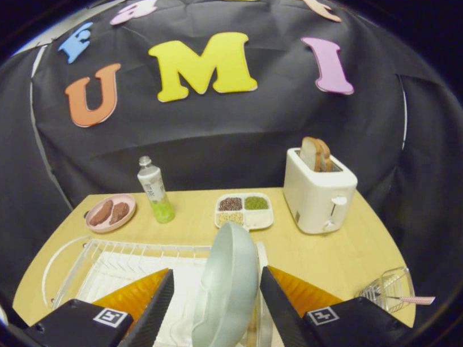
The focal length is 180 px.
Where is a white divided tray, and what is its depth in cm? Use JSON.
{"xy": [244, 210], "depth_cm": 54.5}
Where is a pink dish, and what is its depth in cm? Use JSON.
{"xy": [110, 213], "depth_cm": 57.2}
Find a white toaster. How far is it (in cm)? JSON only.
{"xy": [318, 193], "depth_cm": 35.0}
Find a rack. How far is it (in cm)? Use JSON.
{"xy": [117, 263], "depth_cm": 37.9}
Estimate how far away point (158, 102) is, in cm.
52.0
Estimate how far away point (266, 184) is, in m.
0.711
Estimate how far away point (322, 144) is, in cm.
37.8
